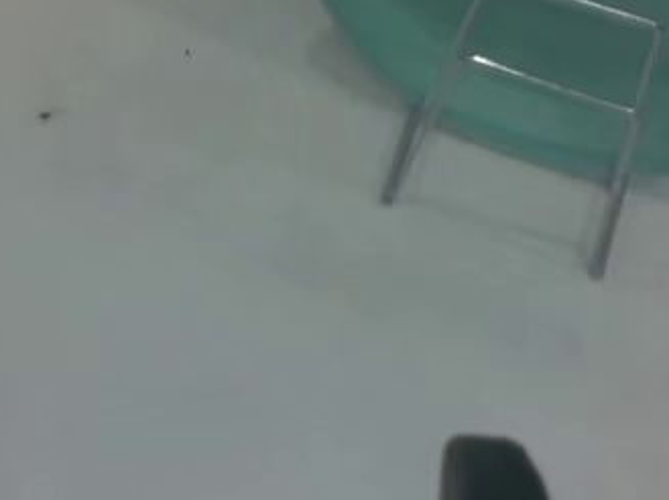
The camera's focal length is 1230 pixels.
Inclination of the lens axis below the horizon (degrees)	63°
